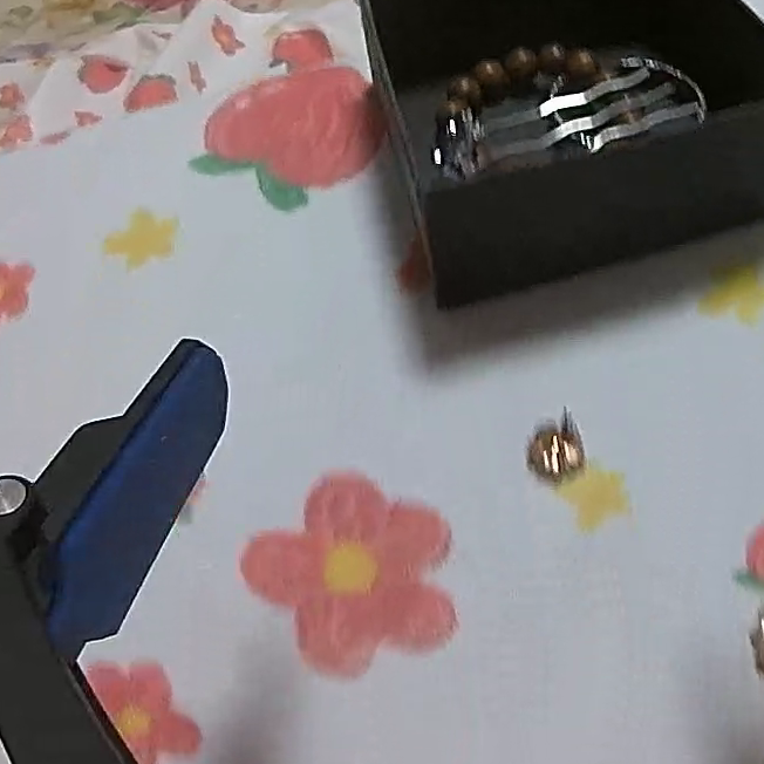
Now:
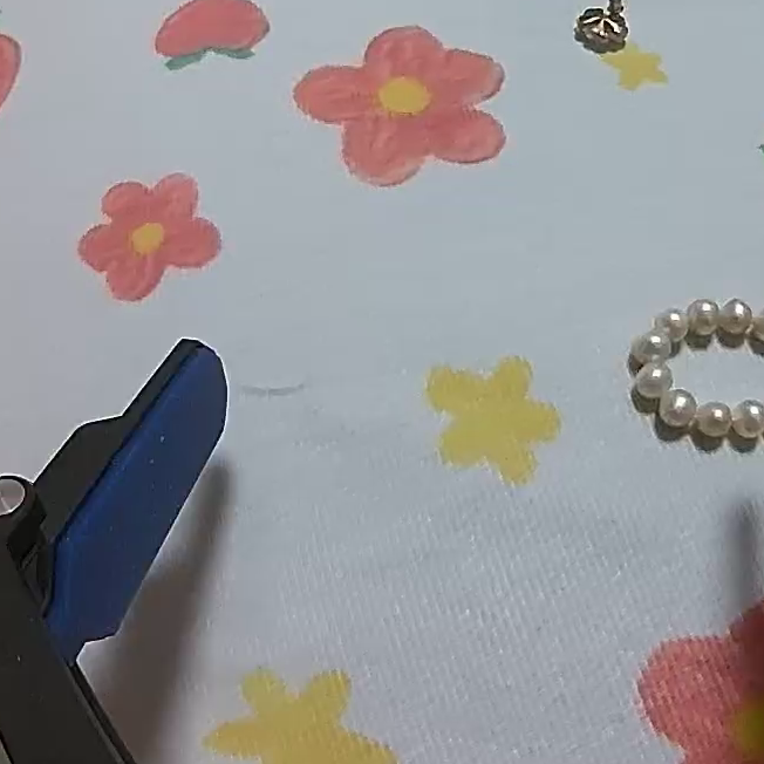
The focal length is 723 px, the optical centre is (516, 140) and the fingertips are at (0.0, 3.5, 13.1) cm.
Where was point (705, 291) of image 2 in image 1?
out of view
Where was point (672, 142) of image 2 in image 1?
[635, 594]
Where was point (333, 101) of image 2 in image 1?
[281, 578]
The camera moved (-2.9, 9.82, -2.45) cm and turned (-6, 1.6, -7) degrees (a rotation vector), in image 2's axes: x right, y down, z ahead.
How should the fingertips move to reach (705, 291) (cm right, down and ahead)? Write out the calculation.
In image 1: out of view, so can't triangulate
Estimated depth ≈ 15.9 cm
Right of the camera ≈ 4.3 cm
Down from the camera ≈ 3.4 cm
Offset = (right, down, depth) − fingertips = (4.3, 3.4, 15.9) − (0.0, 3.5, 13.1) = (4.3, -0.1, 2.8) cm
Between the fingers? no
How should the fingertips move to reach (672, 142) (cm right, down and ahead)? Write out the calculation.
In image 1: (635, 594)
Lens distortion: too large to triangulate
Estimated depth ≈ 18.9 cm
Right of the camera = (x − centre x) × depth ÷ focal length = (672 − 516) × 18.9 ÷ 723 = 4.1 cm
Down from the camera = (y − centre y) × depth ÷ focal length = (142 − 140) × 18.9 ÷ 723 = 0.1 cm
Offset = (right, down, depth) − fingertips = (4.1, 0.1, 18.9) − (0.0, 3.5, 13.1) = (4.1, -3.4, 5.8) cm
Between the fingers? no
